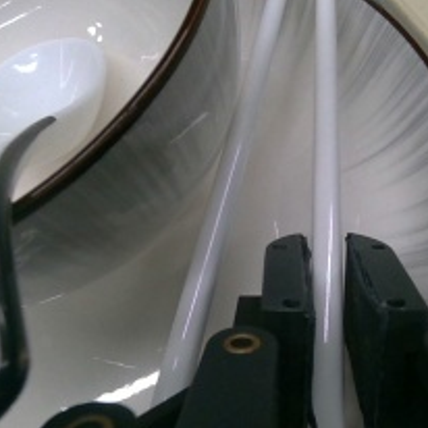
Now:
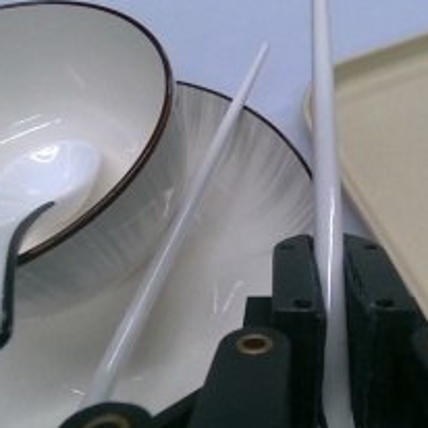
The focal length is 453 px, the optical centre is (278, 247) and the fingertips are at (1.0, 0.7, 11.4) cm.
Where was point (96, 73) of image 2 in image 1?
out of view
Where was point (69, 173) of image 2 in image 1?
[66, 82]
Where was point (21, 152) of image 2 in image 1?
out of view
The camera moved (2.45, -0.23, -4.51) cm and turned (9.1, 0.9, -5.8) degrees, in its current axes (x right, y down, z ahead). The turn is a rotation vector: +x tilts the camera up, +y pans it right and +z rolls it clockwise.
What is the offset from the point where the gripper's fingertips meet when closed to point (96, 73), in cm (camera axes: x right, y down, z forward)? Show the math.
Same point in image 1: out of view, so can't triangulate
Estimated depth ≈ 16.6 cm
Right of the camera = (x - centre x) · depth / focal length = (96 - 278) · 16.6 / 453 = -6.7 cm
Down from the camera = (y - centre y) · depth / focal length = (73 - 247) · 16.6 / 453 = -6.4 cm
Offset = (right, down, depth) - fingertips = (-6.7, -6.4, 16.6) - (1.0, 0.7, 11.4) = (-7.7, -7.1, 5.2) cm
Between the fingers? no
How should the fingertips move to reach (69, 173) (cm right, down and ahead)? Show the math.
Same point in image 1: (66, 82)
Lens distortion: small
Without the rotation = (66, 82) rotated by (-9.1, -0.9, 5.8) degrees = (81, 139)
Parallax in y = 139 - 173 = -34 px
Pixels from centre = 139 - 247 = -108 px
Depth = (focal length · move down - pixels from centre · move ahead) / parallax = (453 · (-0.23) - (-108) · (-4.51)) / (-34) = (-104.19 - 487.08) / (-34) = -591.27 / (-34) = 17.4 cm
Right of the camera = (x - centre x) · depth / focal length = (69 - 278) · 17.4 / 453 = -8.0 cm
Down from the camera = (y - centre y) · depth / focal length = (173 - 247) · 17.4 / 453 = -2.8 cm
Offset = (right, down, depth) - fingertips = (-8.0, -2.8, 17.4) - (1.0, 0.7, 11.4) = (-9.0, -3.5, 6.0) cm
Between the fingers? no
